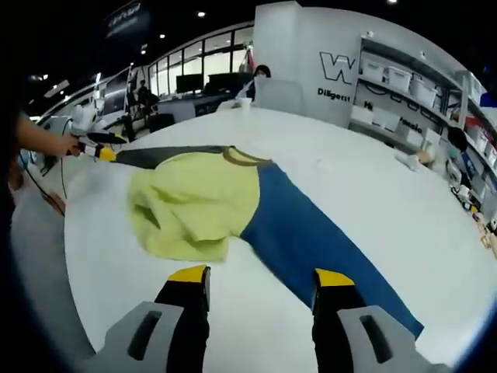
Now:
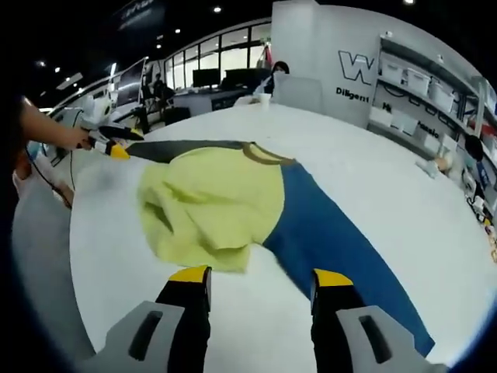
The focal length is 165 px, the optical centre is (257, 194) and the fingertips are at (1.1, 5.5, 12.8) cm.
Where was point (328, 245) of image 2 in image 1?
[302, 236]
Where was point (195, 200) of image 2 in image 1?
[179, 200]
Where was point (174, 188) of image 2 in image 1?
[160, 190]
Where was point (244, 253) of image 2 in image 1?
[223, 245]
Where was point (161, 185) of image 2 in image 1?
[149, 188]
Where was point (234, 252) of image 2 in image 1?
[213, 243]
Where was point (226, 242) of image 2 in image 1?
[205, 234]
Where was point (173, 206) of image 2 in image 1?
[160, 206]
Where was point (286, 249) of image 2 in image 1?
[262, 240]
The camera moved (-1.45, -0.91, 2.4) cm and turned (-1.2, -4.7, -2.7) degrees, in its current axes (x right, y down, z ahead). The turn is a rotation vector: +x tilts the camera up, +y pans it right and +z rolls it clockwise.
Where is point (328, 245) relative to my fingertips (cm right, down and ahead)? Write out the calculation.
In image 1: (302, 236)
Lens distortion: too large to triangulate
Depth by eye ≈ 19.2 cm
Right of the camera ≈ 9.3 cm
Down from the camera ≈ 6.6 cm
Offset = (right, down, depth) - fingertips = (9.3, 6.6, 19.2) - (1.1, 5.5, 12.8) = (8.2, 1.1, 6.4) cm
Would closing now pinch that exact spot? no
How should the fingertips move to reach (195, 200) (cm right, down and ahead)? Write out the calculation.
In image 1: (179, 200)
Lens distortion: small
Without the rotation = (179, 200) rotated by (1.2, 4.7, 2.7) degrees = (195, 193)
Disparity in y = 193 - 200 = -7 px, too small to triangulate
Depth by eye ≈ 23.2 cm
Right of the camera ≈ -9.2 cm
Down from the camera ≈ 0.8 cm
Offset = (right, down, depth) - fingertips = (-9.2, 0.8, 23.2) - (1.1, 5.5, 12.8) = (-10.3, -4.7, 10.4) cm
Would closing now pinch that exact spot? no
